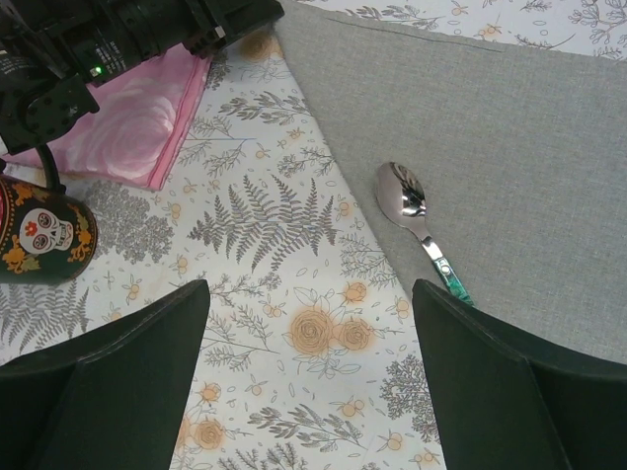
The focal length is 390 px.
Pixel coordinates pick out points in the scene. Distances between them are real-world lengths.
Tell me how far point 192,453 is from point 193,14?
40.8 centimetres

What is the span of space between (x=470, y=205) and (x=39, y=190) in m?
0.416

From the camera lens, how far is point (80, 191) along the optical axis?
0.447 metres

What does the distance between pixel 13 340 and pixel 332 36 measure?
489 millimetres

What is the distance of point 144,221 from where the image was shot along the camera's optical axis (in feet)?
1.388

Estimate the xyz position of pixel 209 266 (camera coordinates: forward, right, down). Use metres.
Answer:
(0.399, -0.107, 0.032)

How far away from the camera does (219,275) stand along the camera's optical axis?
395 millimetres

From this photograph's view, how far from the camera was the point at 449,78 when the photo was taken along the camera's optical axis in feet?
1.248

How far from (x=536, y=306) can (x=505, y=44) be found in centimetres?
25.0

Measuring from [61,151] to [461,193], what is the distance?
17.33 inches

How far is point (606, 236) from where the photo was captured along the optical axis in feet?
1.078

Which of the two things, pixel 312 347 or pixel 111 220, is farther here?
pixel 111 220

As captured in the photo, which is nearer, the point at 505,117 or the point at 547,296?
the point at 547,296

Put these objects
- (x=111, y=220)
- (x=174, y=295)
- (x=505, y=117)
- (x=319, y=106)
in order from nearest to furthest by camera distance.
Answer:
1. (x=174, y=295)
2. (x=505, y=117)
3. (x=319, y=106)
4. (x=111, y=220)

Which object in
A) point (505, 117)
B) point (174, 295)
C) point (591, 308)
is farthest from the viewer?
point (505, 117)

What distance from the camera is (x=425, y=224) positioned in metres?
0.355

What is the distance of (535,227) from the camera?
34.1cm

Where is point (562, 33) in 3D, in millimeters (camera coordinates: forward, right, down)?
(367, 237, -192)

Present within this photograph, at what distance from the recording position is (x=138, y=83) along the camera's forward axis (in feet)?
1.462

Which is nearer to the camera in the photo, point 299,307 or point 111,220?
point 299,307

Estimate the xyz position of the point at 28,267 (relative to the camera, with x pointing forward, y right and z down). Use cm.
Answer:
(36.2, -27.0, 3.0)

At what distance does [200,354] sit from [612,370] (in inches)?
14.62

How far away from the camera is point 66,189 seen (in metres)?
0.451
